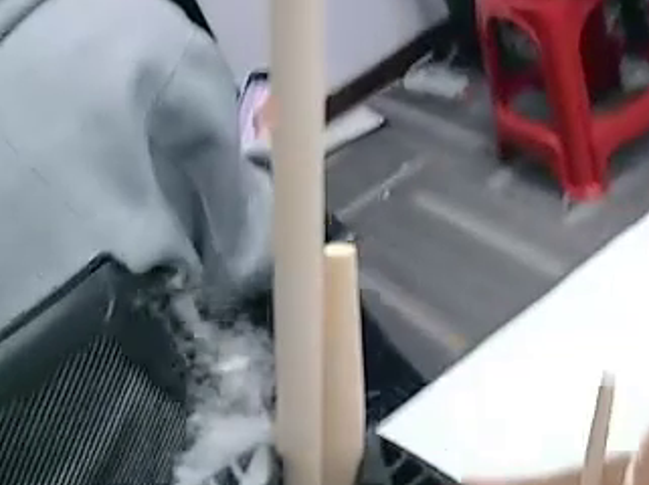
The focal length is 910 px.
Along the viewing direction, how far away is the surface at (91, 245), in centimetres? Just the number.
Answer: 74
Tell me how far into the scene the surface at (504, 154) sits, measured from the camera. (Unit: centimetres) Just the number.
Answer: 202
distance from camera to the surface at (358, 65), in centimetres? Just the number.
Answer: 242
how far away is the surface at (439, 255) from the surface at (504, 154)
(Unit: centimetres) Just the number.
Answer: 34
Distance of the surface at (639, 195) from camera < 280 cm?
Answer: Yes
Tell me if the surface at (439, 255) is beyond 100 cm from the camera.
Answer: Yes
